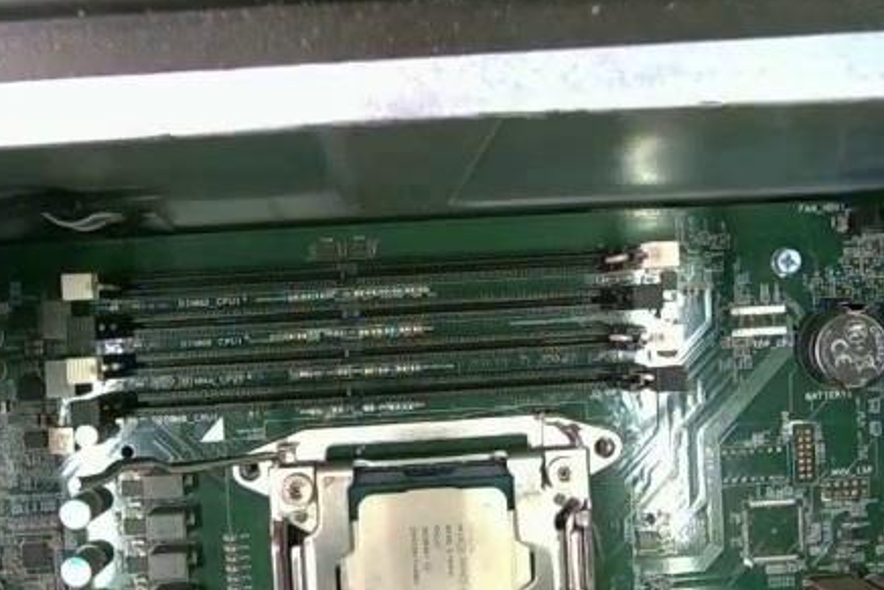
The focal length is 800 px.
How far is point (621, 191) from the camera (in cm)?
19.6
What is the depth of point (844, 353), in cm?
21.0
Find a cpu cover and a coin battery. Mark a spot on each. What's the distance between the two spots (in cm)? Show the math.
Cpu cover: at (301, 564), depth ~ 20.6 cm
Coin battery: at (848, 341), depth ~ 21.0 cm
Offset in the image plane ~ 15.5 cm
Depth offset = 21.0 - 20.6 = 0.4 cm
Distance = sqrt(offset in the image plane**2 + depth offset**2) = sqrt(15.5**2 + 0.4**2) = 15.5 cm
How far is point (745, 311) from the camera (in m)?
0.21
